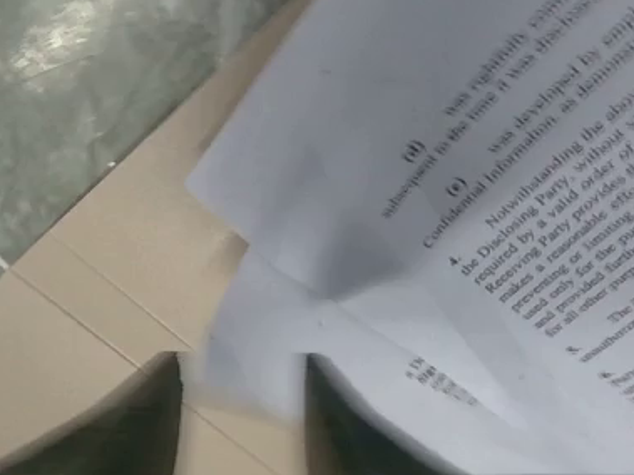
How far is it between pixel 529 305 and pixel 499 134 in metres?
0.050

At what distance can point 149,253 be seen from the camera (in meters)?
0.174

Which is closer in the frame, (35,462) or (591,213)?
(35,462)

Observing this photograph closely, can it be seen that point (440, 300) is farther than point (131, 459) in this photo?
Yes

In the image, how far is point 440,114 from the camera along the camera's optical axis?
0.147 meters

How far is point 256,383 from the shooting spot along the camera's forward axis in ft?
0.652

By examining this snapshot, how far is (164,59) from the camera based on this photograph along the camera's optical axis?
145 millimetres

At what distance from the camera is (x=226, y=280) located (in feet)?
0.582

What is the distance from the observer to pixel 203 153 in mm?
156

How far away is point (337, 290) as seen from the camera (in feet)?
0.578

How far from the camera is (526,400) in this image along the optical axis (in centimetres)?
19.4

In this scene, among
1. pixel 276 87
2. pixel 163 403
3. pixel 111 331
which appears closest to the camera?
pixel 163 403

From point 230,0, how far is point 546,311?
0.359ft

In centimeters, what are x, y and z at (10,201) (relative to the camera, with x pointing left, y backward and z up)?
(8.1, -16.9, 1.0)

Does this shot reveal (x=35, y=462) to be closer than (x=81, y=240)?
Yes

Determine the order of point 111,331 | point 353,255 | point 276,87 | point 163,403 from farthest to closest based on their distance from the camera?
point 111,331
point 353,255
point 276,87
point 163,403

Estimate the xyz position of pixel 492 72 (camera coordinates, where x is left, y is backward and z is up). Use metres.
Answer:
(-0.036, -0.142, 0.034)

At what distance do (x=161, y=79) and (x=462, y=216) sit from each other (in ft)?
0.252

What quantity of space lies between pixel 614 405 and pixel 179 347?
127mm

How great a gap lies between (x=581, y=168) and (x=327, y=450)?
9.0cm

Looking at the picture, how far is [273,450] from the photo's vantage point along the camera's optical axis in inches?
8.53

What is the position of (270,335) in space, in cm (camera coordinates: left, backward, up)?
(1.4, -18.7, -2.8)

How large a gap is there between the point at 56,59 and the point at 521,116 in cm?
10.3
